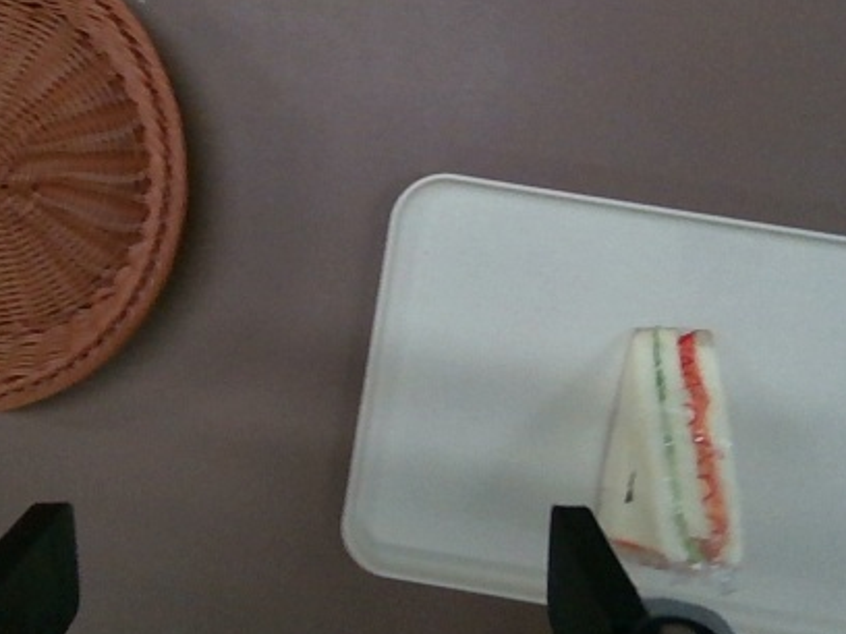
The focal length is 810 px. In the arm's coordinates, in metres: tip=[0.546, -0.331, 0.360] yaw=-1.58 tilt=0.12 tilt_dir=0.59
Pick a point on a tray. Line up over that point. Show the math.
Tray: pixel (519, 289)
Where the gripper would land: (396, 303)
Offset right in the image ≈ 0.078 m
Offset up in the image ≈ 0.008 m
Image right, in the arm's axes = (cos(yaw), sin(yaw)) = (cos(-1.58), sin(-1.58)) = (-0.009, -1.000)
Image up, in the arm's axes = (-sin(yaw), cos(yaw)) = (1.000, -0.009)
Move = offset right * image right + offset up * image up = 0.078 * (-0.009, -1.000) + 0.008 * (1.000, -0.009) = (0.007, -0.078) m
Target = tip + move = (0.546, -0.331) + (0.007, -0.078) = (0.553, -0.409) m
Distance to move = sqrt(0.007^2 + (-0.078)^2) = 0.078 m
Lined up before moving (within 0.02 m)? 0.078 >= 0.02, so no
